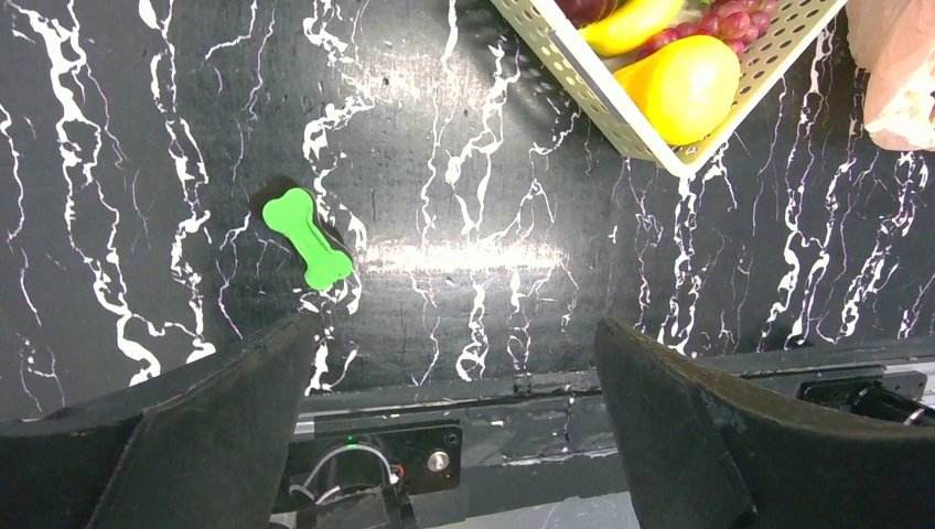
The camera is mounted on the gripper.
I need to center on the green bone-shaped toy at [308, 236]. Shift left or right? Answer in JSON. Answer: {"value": "left"}
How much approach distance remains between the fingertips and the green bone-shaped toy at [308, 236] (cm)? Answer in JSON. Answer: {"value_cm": 15.2}
